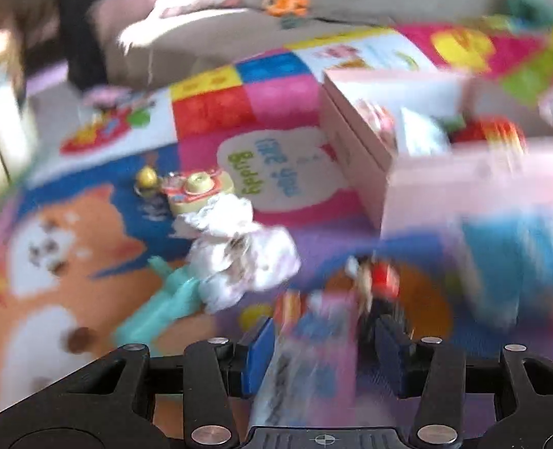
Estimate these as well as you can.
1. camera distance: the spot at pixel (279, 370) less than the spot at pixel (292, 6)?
Yep.
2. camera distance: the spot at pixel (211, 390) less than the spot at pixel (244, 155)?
Yep.
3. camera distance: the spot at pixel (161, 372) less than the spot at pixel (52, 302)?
Yep.
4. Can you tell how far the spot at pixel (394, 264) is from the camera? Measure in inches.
9.8
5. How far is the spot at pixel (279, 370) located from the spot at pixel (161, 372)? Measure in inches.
3.6
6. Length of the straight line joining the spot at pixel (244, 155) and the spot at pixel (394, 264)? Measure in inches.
7.5
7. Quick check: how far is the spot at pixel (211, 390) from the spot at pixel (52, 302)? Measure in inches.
8.8
